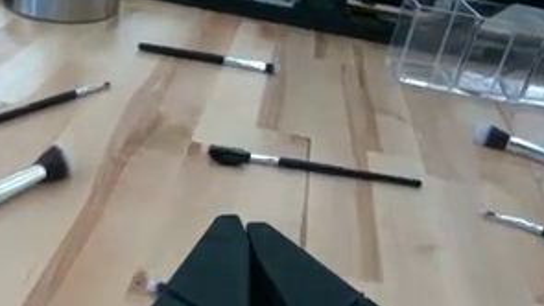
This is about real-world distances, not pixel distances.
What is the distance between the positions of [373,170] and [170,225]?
14.6 centimetres

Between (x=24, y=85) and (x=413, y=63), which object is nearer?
(x=24, y=85)

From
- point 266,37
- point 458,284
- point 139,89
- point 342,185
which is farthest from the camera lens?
point 266,37

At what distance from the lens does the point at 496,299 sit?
1.036 feet

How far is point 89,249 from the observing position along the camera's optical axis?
28.1cm

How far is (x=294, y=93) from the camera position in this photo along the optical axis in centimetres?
45.6

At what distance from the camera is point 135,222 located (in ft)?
0.997

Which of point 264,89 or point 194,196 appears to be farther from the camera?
point 264,89

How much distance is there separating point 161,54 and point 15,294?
262 millimetres

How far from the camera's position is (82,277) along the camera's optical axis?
266 mm

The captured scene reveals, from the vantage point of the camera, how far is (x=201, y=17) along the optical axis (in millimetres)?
543

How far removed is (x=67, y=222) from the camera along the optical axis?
0.292 m

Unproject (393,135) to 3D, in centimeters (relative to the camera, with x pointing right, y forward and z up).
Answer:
(8.3, 43.1, 1.2)

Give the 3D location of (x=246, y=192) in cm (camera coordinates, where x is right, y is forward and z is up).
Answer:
(-1.6, 34.4, -2.3)

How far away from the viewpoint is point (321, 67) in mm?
503

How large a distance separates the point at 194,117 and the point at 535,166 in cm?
23.8

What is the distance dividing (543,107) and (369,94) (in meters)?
0.155
